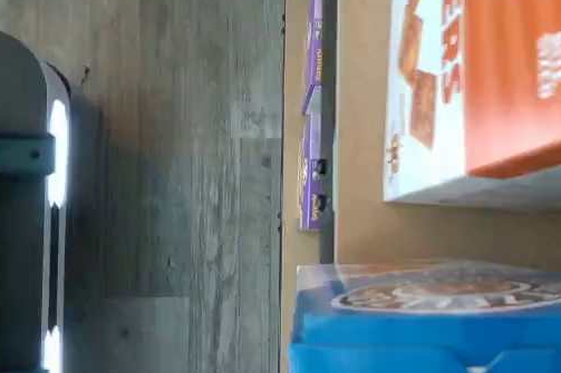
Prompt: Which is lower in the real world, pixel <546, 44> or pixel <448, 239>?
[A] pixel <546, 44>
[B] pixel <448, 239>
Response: [B]

